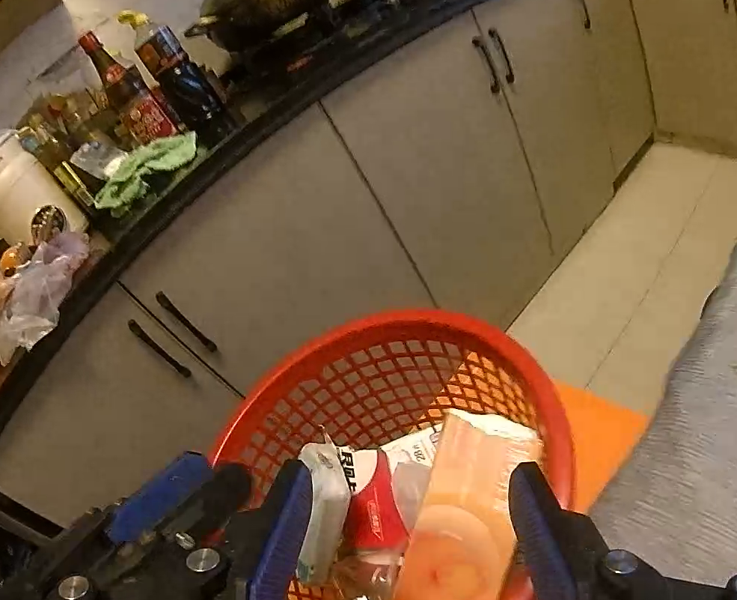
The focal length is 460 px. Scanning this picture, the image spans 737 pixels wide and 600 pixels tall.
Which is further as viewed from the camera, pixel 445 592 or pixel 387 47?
pixel 387 47

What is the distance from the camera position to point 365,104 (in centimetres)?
70.1

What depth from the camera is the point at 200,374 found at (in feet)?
2.197

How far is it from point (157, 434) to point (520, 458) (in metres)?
0.635

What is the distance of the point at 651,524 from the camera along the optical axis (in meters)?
0.125

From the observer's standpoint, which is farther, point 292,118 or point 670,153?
point 670,153

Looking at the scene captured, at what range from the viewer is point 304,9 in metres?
0.803

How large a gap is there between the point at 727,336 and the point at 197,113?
32.66 inches

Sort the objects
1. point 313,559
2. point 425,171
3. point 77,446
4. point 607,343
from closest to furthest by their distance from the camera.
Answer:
point 313,559 → point 77,446 → point 425,171 → point 607,343

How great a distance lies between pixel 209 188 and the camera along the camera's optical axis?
601 mm

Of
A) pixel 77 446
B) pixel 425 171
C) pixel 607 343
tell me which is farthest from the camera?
pixel 607 343

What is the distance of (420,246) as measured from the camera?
2.823ft

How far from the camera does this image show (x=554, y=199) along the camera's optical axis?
1.083 meters

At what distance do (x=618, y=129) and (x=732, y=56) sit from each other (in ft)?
1.556

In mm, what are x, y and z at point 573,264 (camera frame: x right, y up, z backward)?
(565, 110, -1184)

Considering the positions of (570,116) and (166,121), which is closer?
(166,121)

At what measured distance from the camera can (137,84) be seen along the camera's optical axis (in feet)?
2.096

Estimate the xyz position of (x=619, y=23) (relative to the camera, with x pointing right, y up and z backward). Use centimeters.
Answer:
(70.9, 85.2, -103.3)

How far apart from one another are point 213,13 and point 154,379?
681 mm

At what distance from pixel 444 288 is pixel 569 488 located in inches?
31.59

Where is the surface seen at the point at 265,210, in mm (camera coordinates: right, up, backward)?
(-153, 134, -660)

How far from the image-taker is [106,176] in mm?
678

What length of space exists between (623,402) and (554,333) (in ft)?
0.849
